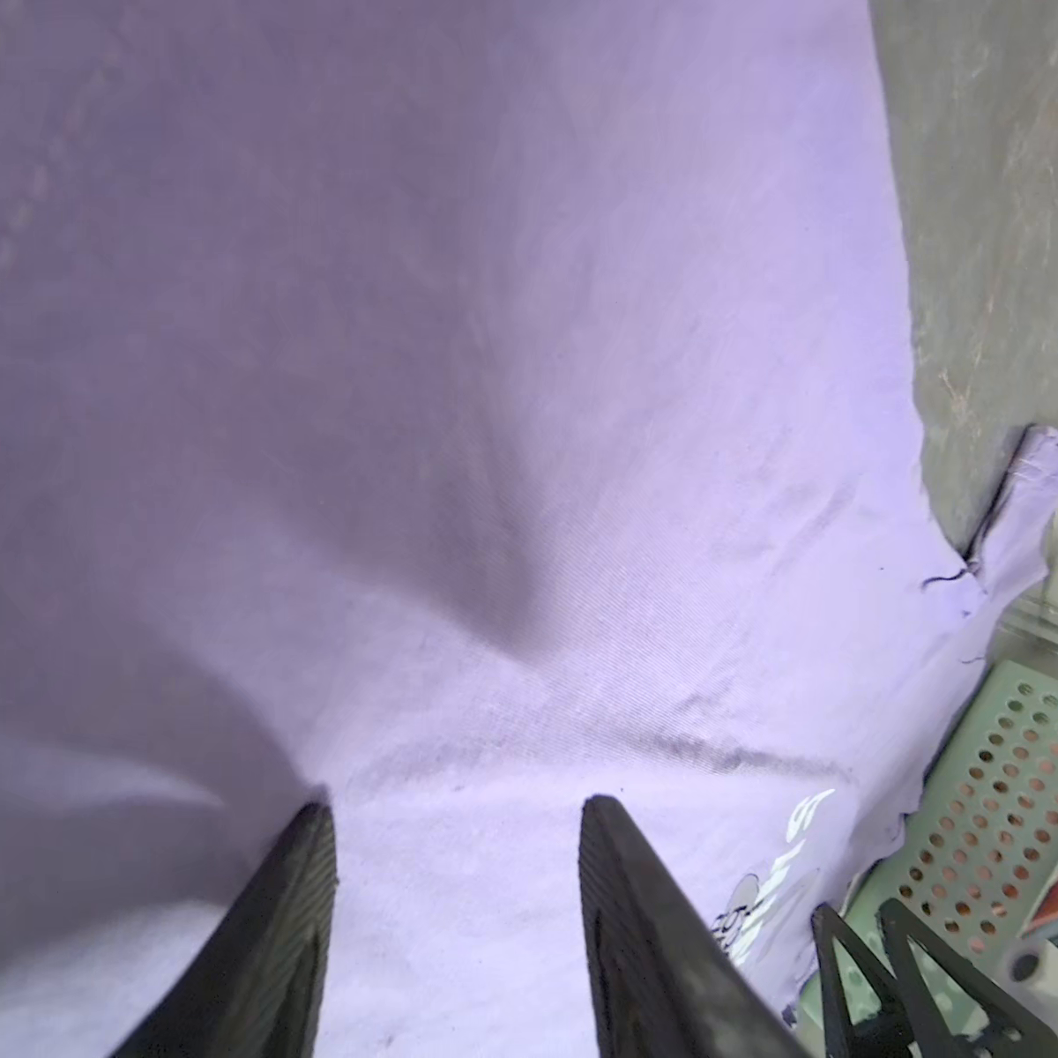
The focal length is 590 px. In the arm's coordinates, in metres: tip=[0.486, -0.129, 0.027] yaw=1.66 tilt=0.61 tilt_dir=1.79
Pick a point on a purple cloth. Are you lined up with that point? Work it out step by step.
Purple cloth: at (260, 402)
Where the gripper would land if it went straight down: (405, 782)
Error right in the picture: about -0.018 m
Error up in the picture: about 0.067 m
Picture right, in the arm's axes = (cos(yaw), sin(yaw)) = (cos(1.66), sin(1.66)) = (-0.089, 0.996)
Picture up, in the arm's axes = (-sin(yaw), cos(yaw)) = (-0.996, -0.089)
Move = error right * picture right + error up * picture up = -0.018 * (-0.089, 0.996) + 0.067 * (-0.996, -0.089) = (-0.065, -0.024) m
Goal = tip + move = (0.486, -0.129) + (-0.065, -0.024) = (0.421, -0.153) m
Length of the move = sqrt((-0.065)^2 + (-0.024)^2) = 0.069 m
Lined up (within 0.02 m)? 0.069 >= 0.02, so no
